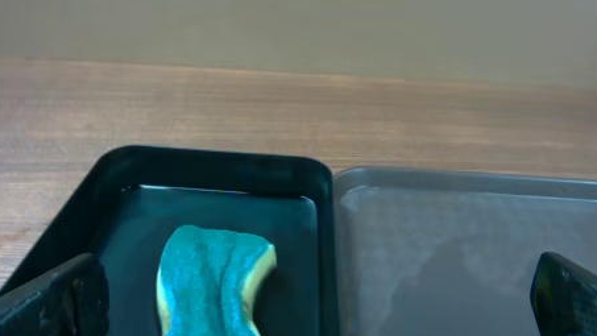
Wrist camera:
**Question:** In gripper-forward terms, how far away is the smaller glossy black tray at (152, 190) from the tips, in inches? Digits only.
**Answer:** 9.0

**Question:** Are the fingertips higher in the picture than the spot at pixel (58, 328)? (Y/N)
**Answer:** Y

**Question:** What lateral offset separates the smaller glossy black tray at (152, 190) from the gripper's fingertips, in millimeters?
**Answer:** left 143

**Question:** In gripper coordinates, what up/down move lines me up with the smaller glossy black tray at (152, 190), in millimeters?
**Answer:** down 135

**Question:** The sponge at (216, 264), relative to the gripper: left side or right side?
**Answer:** left

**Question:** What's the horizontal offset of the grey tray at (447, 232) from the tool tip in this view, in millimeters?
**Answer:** right 105

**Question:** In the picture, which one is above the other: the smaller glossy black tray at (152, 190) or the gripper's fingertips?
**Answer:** the smaller glossy black tray at (152, 190)

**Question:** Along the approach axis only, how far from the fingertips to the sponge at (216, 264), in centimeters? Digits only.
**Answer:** 12.9

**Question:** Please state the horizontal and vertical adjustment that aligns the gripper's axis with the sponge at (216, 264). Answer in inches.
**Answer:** left 2.5, down 4.8

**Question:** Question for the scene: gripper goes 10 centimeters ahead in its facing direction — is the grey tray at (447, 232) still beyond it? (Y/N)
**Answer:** Y

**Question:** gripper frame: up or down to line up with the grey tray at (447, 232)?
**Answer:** down

